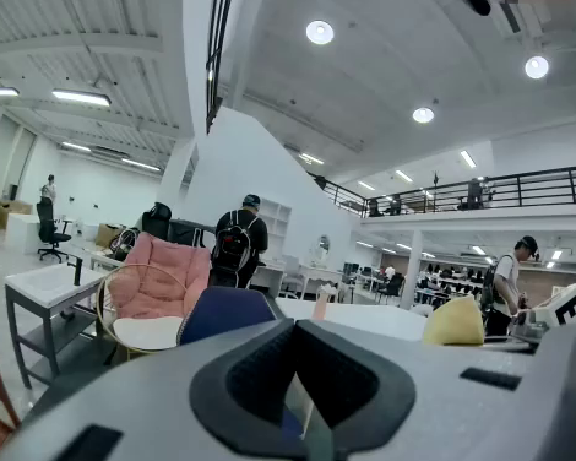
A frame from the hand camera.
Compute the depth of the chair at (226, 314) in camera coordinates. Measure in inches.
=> 27.3
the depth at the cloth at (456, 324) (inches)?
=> 6.0
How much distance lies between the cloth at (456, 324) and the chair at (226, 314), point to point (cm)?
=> 73.8
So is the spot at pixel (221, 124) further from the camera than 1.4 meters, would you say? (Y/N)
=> Y
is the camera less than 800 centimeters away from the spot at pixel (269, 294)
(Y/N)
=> Y
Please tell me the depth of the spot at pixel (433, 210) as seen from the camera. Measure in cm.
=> 480.4
